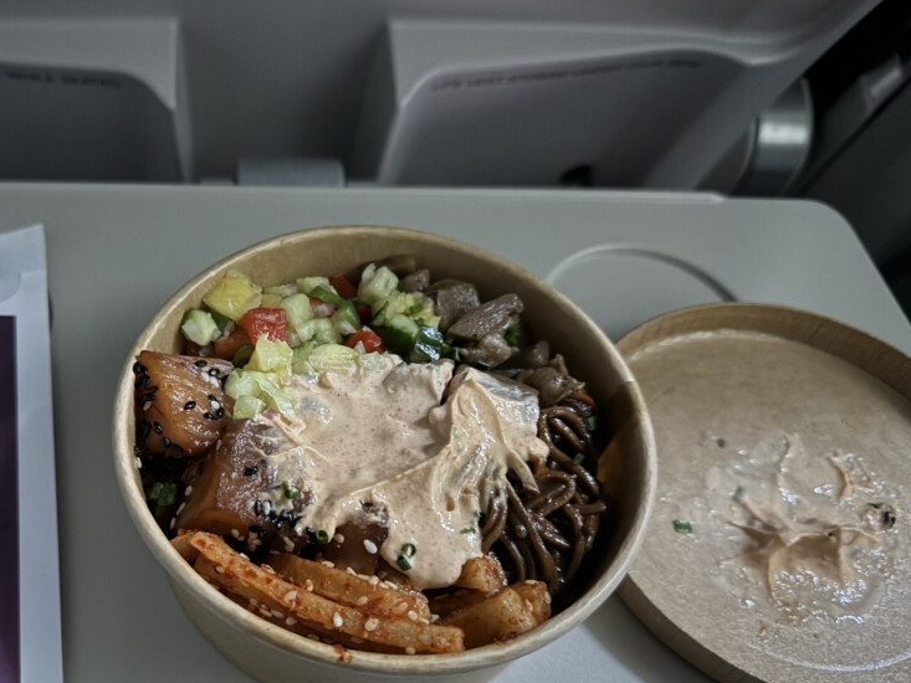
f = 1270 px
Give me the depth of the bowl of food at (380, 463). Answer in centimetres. Roughly 35.8 cm.
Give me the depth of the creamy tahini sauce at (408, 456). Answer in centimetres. Roughly 35.8 cm.
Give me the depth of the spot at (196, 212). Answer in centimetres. Roughly 44.4 cm.
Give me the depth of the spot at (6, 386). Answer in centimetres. Roughly 39.4 cm.
